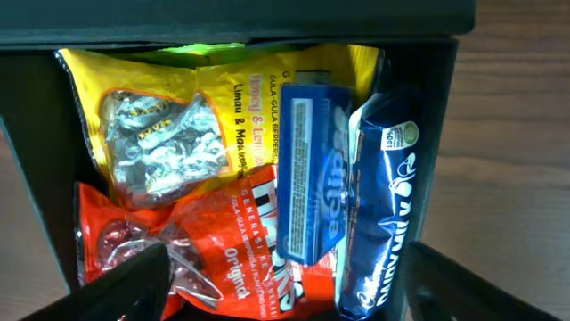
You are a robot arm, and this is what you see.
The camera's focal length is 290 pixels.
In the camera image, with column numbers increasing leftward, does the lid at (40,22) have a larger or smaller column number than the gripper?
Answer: Larger.
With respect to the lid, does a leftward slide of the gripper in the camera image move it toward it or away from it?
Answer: Toward it.
